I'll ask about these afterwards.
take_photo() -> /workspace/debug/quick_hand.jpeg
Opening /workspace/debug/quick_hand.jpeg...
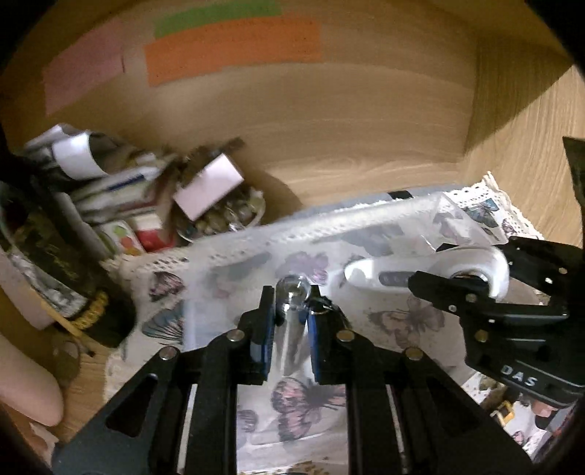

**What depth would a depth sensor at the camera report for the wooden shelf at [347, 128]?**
Its depth is about 278 mm.

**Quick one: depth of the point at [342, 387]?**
I'd say 142 mm.

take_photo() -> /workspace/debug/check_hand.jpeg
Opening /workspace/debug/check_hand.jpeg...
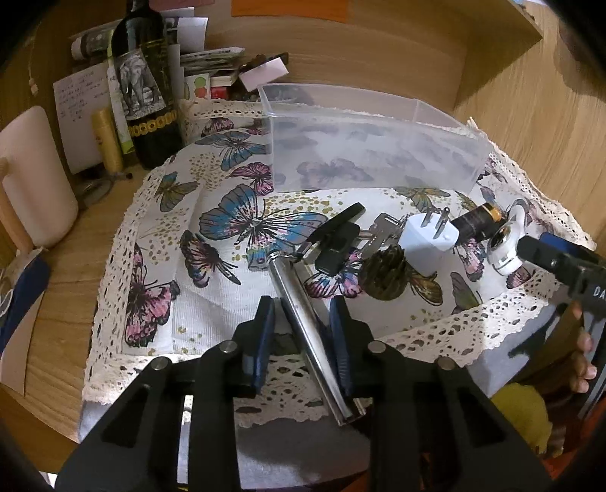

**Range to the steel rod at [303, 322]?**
About 108 mm.

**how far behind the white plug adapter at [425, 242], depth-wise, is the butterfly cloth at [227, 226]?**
By about 30 mm.

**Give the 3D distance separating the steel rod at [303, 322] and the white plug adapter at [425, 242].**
Straight line: 93 mm.

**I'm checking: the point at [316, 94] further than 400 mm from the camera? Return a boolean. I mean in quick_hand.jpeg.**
False

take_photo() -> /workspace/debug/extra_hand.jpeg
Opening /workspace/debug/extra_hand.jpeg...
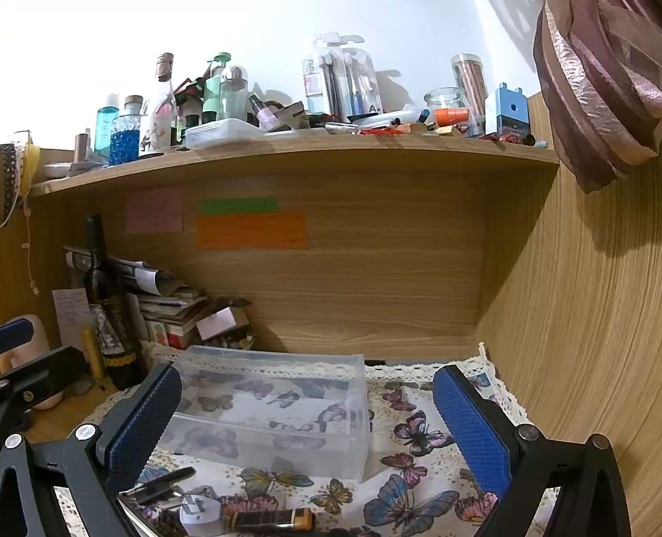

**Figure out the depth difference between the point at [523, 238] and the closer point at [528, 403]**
Roughly 56 mm.

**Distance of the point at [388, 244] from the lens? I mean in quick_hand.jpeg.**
The camera is 252 mm from the point at [388, 244].

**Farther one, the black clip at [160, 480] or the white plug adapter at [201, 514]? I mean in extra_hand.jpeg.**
That's the black clip.

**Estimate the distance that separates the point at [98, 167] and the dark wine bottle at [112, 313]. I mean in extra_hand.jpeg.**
My estimate is 228 mm.

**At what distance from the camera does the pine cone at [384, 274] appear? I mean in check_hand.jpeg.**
Approximately 145 mm.

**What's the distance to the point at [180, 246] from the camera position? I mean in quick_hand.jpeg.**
Roughly 223 mm from the viewpoint.

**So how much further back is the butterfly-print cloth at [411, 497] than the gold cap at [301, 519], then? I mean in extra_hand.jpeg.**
47 mm.

